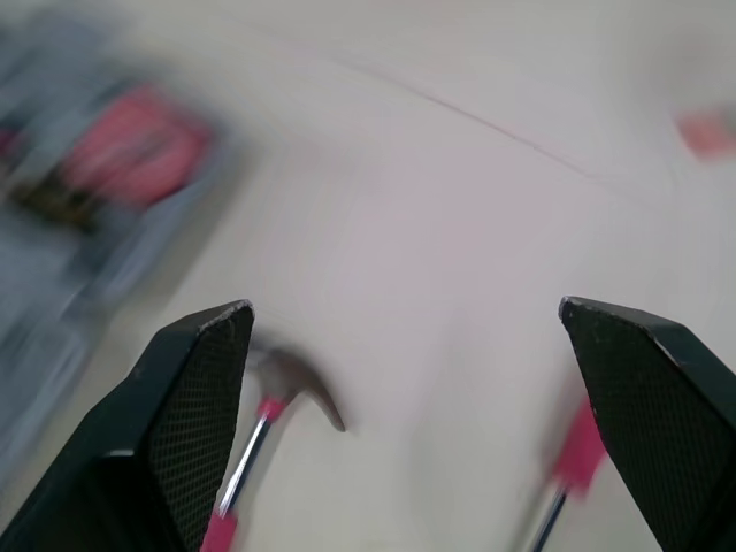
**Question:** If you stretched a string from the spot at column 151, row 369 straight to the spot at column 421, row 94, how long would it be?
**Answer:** roughly 28.9 centimeters

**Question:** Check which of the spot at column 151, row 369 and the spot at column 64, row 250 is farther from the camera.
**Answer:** the spot at column 64, row 250

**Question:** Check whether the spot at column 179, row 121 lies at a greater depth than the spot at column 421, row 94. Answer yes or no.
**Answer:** no

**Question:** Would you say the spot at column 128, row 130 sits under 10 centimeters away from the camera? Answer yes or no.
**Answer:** no

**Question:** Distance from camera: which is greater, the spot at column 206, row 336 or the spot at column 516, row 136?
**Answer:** the spot at column 516, row 136

